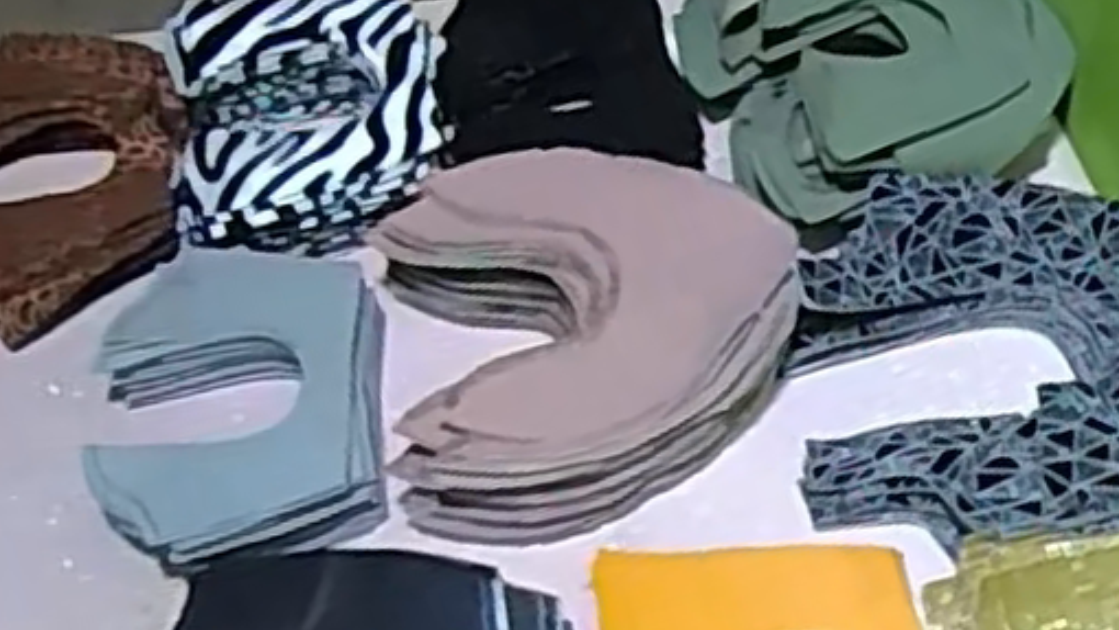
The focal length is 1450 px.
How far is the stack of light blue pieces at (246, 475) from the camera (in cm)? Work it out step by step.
Opposite edges: (204, 249), (204, 566)
Real span ~ 14.4 cm
Span in pixels = 566 - 249 = 317 px
Depth = focal length * real span / span in pixels = 1450 * 14.4 / 317 = 65.9 cm
